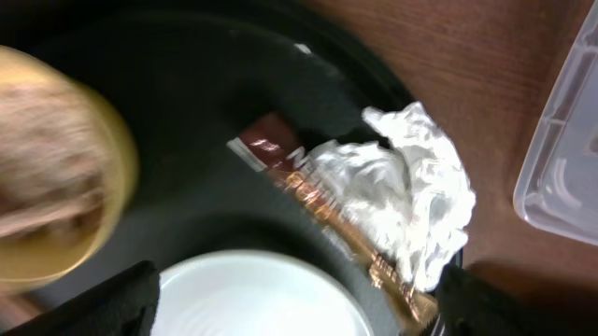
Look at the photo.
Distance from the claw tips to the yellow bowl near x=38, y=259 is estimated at 6 inches.
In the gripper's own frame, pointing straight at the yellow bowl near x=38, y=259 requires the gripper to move down.
